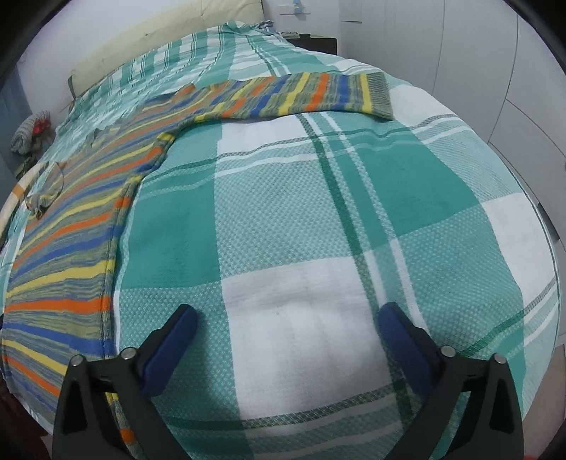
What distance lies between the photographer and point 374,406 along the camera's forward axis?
0.243 ft

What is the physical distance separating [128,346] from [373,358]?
133 mm

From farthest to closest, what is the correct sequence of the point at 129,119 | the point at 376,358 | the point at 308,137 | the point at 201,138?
the point at 129,119 → the point at 201,138 → the point at 308,137 → the point at 376,358

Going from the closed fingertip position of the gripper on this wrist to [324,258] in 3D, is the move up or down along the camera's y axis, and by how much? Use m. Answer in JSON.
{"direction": "up", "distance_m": 0.028}

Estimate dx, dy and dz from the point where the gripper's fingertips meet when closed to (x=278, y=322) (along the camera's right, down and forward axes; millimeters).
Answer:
(-3, 1, -31)

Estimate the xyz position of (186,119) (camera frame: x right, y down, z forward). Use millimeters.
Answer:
(-113, -143, 208)

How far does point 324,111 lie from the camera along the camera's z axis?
0.578 ft

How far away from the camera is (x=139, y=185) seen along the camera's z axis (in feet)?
0.52

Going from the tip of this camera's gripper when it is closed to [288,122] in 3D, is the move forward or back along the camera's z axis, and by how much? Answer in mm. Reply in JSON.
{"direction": "forward", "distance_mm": 44}

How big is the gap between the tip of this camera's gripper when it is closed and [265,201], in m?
0.06

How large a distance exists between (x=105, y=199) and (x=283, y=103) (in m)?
0.20

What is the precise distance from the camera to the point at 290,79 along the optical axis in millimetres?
231

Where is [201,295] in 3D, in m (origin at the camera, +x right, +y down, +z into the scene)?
(-0.044, 0.029, 0.108)

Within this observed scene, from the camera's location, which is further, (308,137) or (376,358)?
(308,137)

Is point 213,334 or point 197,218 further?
point 197,218

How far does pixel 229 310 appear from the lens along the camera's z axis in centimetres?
10.3

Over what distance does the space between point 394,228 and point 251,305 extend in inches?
3.33

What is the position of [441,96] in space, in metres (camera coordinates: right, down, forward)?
(0.726, -0.669, 0.633)

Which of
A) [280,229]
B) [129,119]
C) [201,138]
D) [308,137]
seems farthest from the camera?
[129,119]

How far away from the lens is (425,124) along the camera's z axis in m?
0.14

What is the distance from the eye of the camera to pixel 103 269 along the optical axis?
0.12 m

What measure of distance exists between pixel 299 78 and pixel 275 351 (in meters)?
0.30

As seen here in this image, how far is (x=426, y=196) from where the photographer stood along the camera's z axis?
4.31 inches

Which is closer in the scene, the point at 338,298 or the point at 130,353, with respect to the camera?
the point at 130,353

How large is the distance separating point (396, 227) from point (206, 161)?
148 mm

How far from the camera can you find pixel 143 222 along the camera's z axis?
13.7cm

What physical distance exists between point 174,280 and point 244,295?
0.04 m
